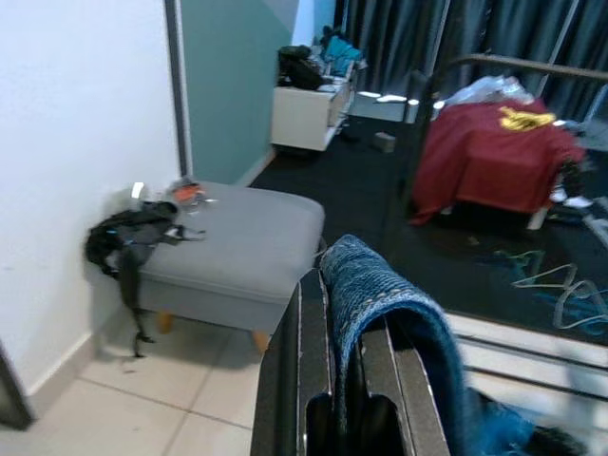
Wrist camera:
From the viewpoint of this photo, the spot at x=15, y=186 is 77.2 centimeters away.
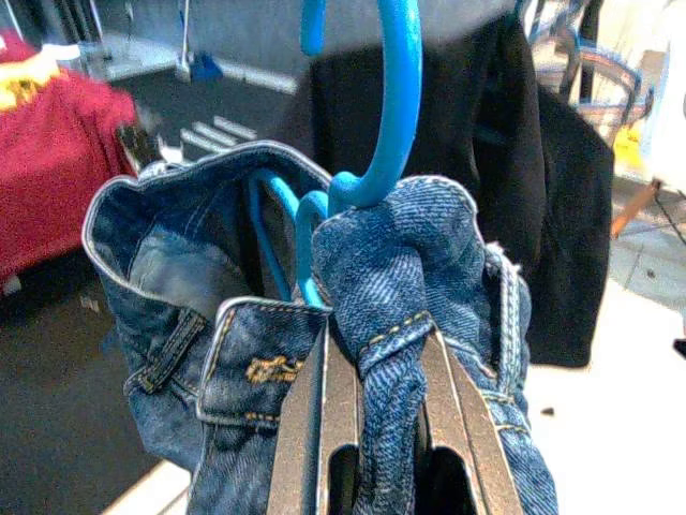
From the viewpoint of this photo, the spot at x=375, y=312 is 8.2 centimeters away.
